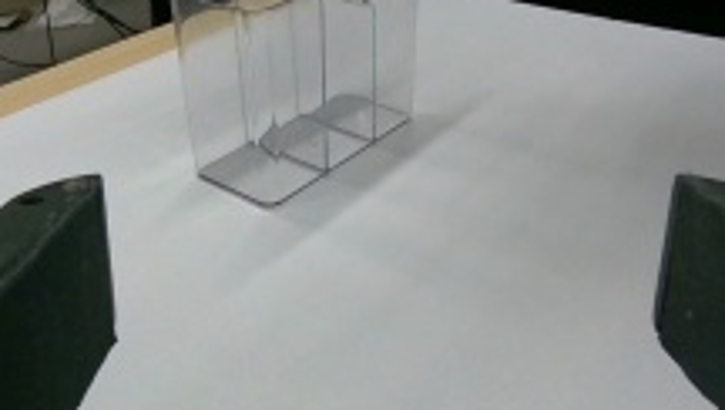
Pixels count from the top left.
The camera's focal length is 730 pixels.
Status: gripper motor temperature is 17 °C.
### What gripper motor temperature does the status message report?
The reported gripper motor temperature is 17 °C.

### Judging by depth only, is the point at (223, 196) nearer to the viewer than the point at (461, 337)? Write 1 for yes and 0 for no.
0

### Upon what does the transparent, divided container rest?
On a white surface

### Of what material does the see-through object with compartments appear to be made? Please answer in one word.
Plastic

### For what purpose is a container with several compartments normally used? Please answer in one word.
Organizing

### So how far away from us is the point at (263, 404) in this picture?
0.262 metres

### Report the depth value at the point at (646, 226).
0.354 metres

